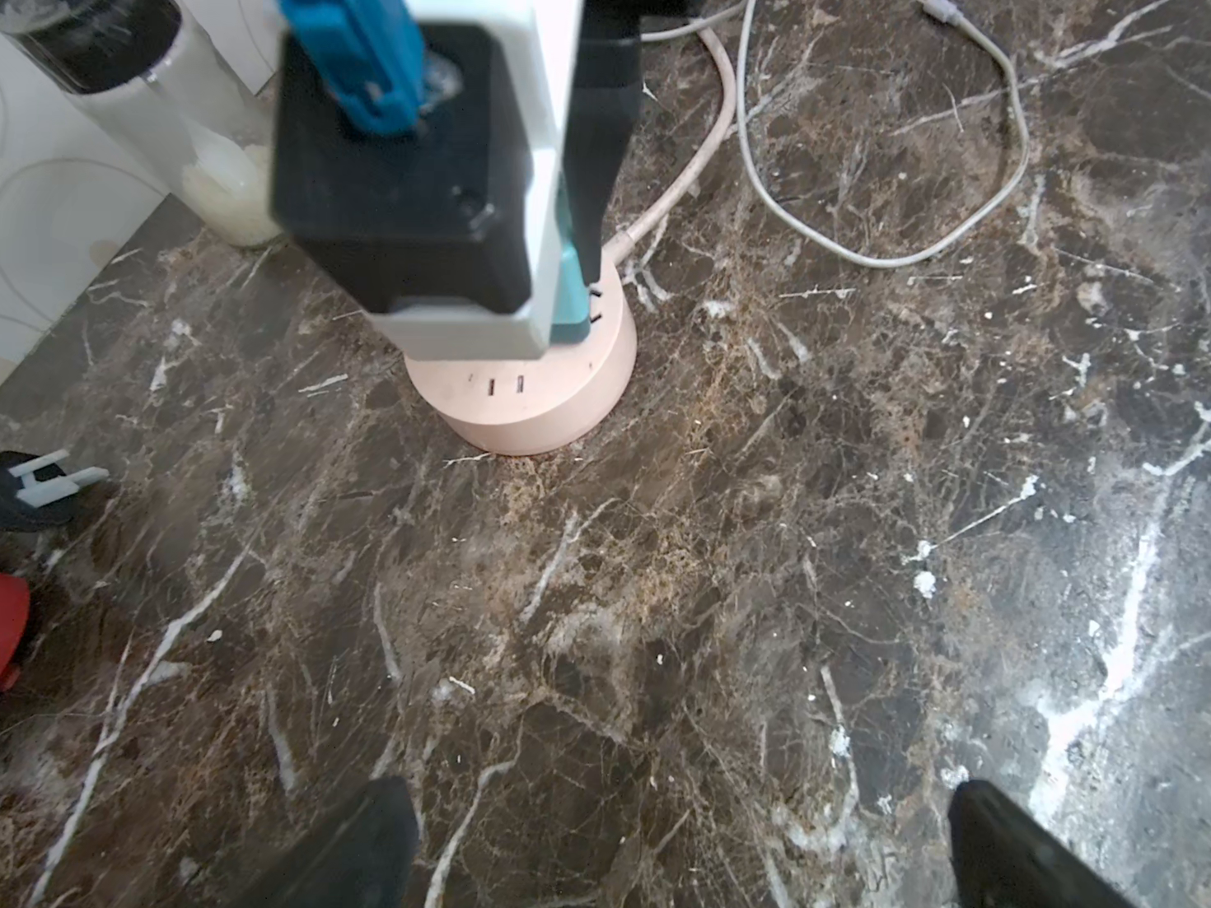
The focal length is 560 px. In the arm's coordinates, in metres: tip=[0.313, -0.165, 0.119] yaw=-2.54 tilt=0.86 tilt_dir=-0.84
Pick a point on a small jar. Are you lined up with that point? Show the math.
Small jar: pixel (133, 59)
Going straight down, the gripper lands at: (726, 764)
Offset right in the picture ≈ -0.239 m
Offset up in the picture ≈ 0.266 m
Picture right, in the arm's axes = (cos(yaw), sin(yaw)) = (cos(-2.54), sin(-2.54)) = (-0.824, -0.566)
Picture up, in the arm's axes = (-sin(yaw), cos(yaw)) = (0.566, -0.824)
Move = offset right × picture right + offset up × picture up = -0.239 × (-0.824, -0.566) + 0.266 × (0.566, -0.824) = (0.347, -0.084) m
New position = tip + move = (0.313, -0.165) + (0.347, -0.084) = (0.660, -0.249) m
Length of the move = √(0.347² + (-0.084)²) = 0.357 m
Lined up (within 0.02 m)? 0.357 ≥ 0.02, so no
